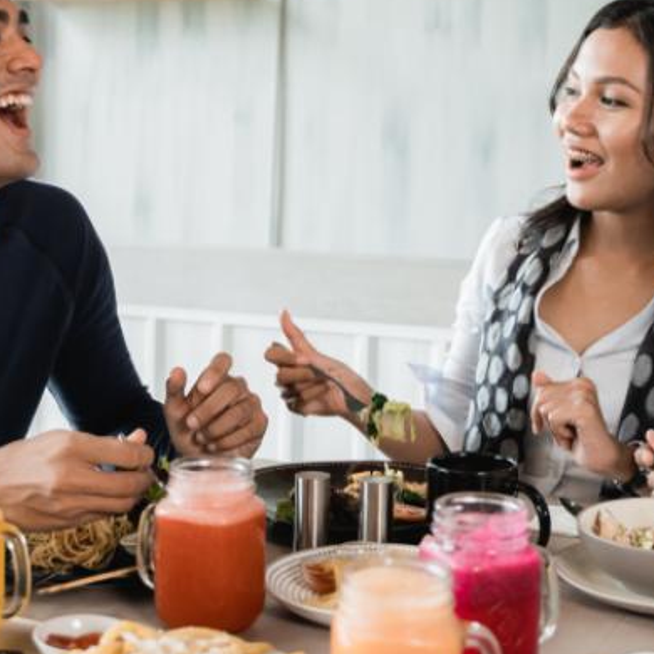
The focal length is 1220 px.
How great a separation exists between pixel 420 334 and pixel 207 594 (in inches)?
66.3

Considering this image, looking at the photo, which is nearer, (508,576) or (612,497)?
(508,576)

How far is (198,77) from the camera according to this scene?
4.82 meters

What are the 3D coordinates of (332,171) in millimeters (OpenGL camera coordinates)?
(23, 604, -4712)

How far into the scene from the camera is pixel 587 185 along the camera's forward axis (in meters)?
2.01

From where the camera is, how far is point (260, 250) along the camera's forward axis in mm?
3022

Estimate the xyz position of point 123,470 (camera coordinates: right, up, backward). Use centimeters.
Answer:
(-23, -16, -138)

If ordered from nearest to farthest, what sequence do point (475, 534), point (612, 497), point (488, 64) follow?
1. point (475, 534)
2. point (612, 497)
3. point (488, 64)

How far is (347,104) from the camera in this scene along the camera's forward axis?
4641mm

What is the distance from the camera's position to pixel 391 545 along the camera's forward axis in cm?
138

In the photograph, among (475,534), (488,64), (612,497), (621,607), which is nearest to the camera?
(475,534)

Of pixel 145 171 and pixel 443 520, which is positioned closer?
pixel 443 520

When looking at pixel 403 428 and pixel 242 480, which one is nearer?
pixel 242 480

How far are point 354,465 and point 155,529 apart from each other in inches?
21.6

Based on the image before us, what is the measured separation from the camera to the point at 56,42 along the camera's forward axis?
16.4ft

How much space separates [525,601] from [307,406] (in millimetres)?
775

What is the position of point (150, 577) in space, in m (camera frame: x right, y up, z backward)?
(-0.18, -0.25, -1.23)

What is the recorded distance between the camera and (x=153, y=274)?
10.5 ft

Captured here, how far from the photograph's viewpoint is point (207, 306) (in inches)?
123

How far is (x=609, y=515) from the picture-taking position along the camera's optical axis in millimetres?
1395

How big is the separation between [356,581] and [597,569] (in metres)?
0.54

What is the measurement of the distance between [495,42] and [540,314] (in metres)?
2.53

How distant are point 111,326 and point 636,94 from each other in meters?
0.95
